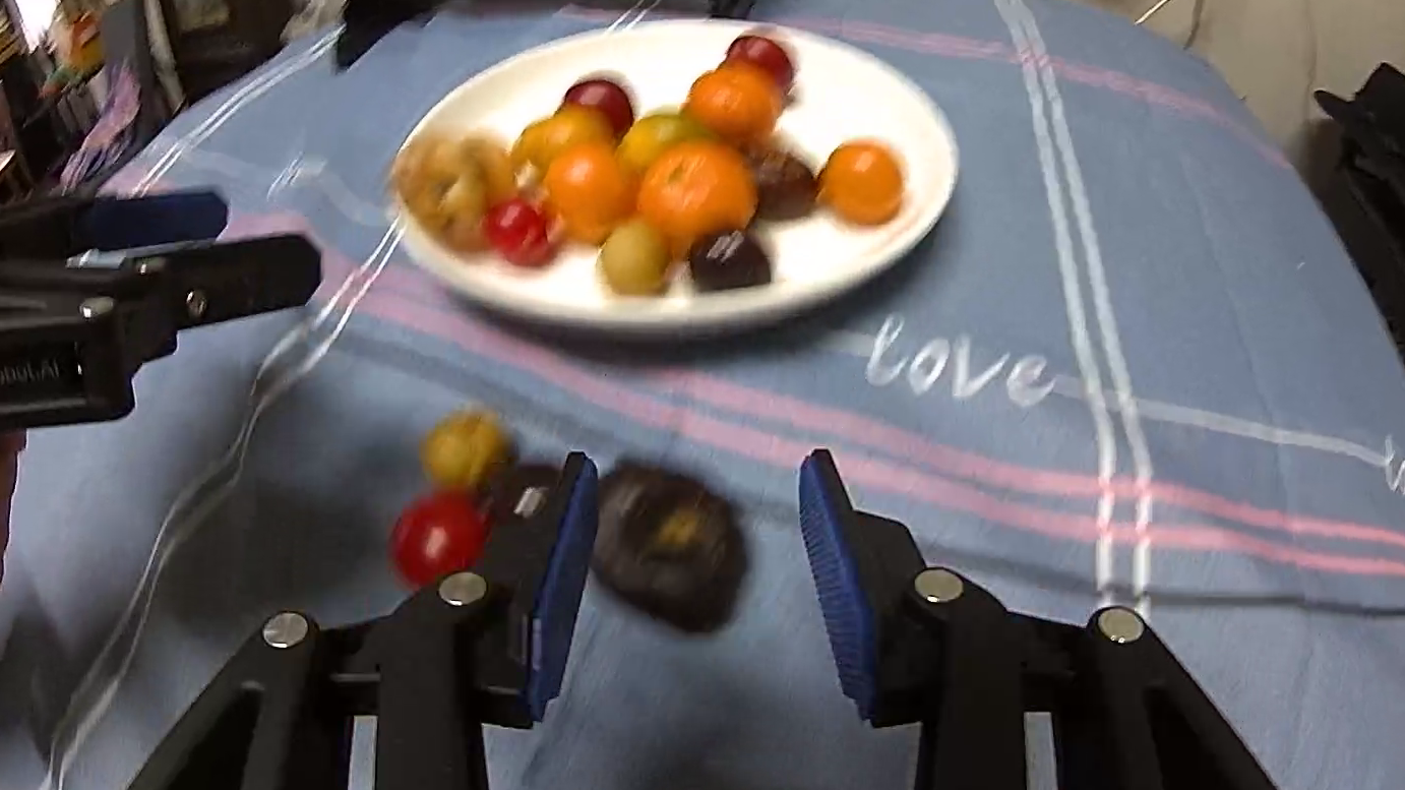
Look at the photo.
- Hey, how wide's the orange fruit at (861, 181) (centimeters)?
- That'd be about 3.4 centimeters.
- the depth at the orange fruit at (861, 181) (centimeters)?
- That's 23.8 centimeters.
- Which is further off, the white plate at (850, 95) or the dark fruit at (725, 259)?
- The white plate, it's more distant.
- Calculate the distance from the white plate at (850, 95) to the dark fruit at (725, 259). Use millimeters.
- About 162 millimeters apart.
